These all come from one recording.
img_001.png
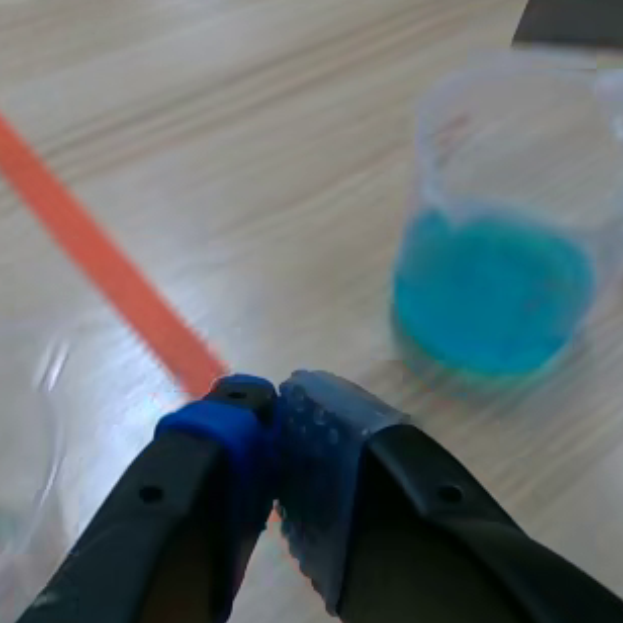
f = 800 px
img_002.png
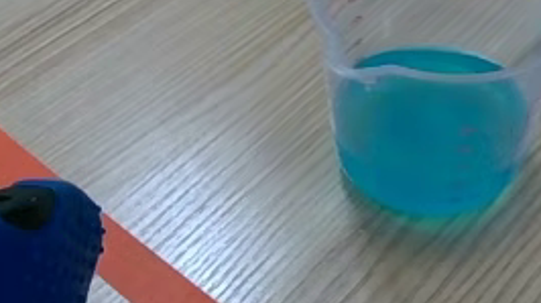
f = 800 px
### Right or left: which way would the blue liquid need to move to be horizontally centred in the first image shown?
left

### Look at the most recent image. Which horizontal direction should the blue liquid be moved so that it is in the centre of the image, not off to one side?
left

